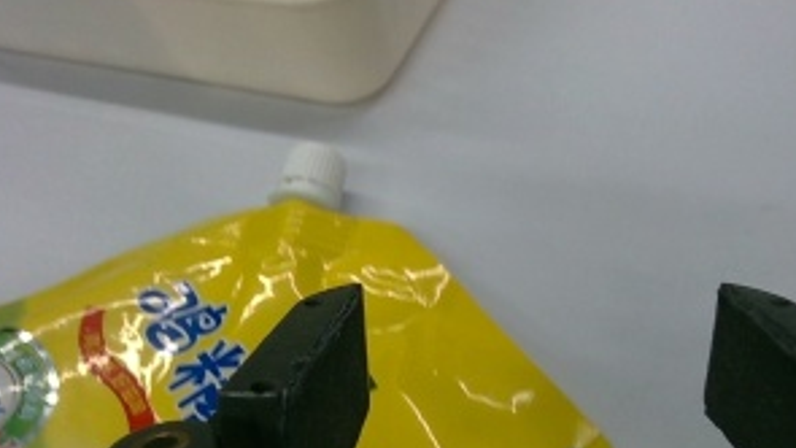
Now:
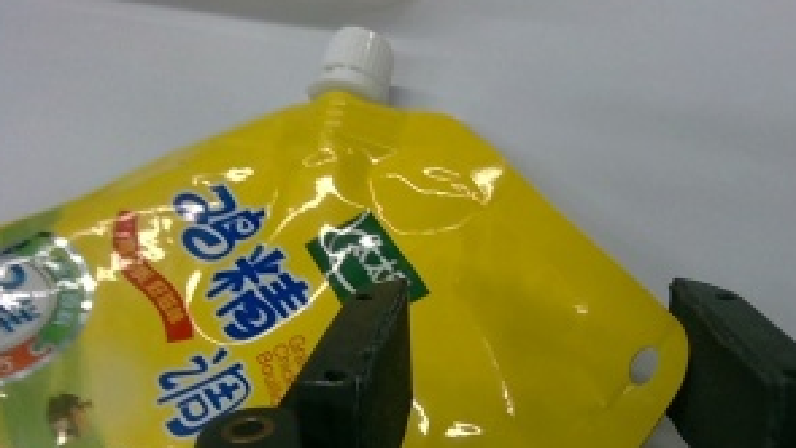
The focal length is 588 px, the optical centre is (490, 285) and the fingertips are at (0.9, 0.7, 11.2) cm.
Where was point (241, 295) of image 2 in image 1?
[203, 387]
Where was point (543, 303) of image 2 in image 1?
[480, 400]
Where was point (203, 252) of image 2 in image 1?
[166, 346]
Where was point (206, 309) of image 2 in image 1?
[168, 401]
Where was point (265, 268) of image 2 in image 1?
[227, 362]
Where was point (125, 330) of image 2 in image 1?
[88, 423]
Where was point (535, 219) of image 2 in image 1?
[472, 324]
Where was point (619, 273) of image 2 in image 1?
[547, 383]
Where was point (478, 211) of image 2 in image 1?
[421, 313]
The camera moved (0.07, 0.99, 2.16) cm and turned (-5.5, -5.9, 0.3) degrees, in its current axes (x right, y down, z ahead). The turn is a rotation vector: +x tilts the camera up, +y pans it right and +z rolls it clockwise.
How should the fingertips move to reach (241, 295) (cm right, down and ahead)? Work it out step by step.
Same point in image 1: (203, 387)
Lens distortion: small
Without the rotation = (203, 387) rotated by (5.5, 5.9, -0.3) degrees = (278, 328)
Disparity in x = 278 - 241 = 37 px
Pixels from centre = 278 - 490 = -212 px
Depth = (focal length · move right - pixels from centre · move ahead) / disparity = (588 · 0.07 - (-212) · 2.16) / 37 = (41.16 - (-457.92)) / 37 = 499.08 / 37 = 13.5 cm
Right of the camera = (x - centre x) · depth / focal length = (241 - 490) · 13.5 / 588 = -5.7 cm
Down from the camera = (y - centre y) · depth / focal length = (295 - 285) · 13.5 / 588 = 0.2 cm
Offset = (right, down, depth) - fingertips = (-5.7, 0.2, 13.5) - (0.9, 0.7, 11.2) = (-6.6, -0.5, 2.3) cm
Between the fingers? no
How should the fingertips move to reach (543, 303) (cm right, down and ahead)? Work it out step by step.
Same point in image 1: (480, 400)
Lens distortion: small
Without the rotation = (480, 400) rotated by (5.5, 5.9, -0.3) degrees = (541, 342)
Disparity in y = 342 - 303 = 39 px
Pixels from centre = 342 - 285 = 57 px
Depth = (focal length · move down - pixels from centre · move ahead) / disparity = (588 · 0.99 - 57 · 2.16) / 39 = (582.12 - 123.12) / 39 = 459 / 39 = 11.8 cm
Right of the camera = (x - centre x) · depth / focal length = (543 - 490) · 11.8 / 588 = 1.1 cm
Down from the camera = (y - centre y) · depth / focal length = (303 - 285) · 11.8 / 588 = 0.4 cm
Offset = (right, down, depth) - fingertips = (1.1, 0.4, 11.8) - (0.9, 0.7, 11.2) = (0.2, -0.3, 0.6) cm
Between the fingers? maybe
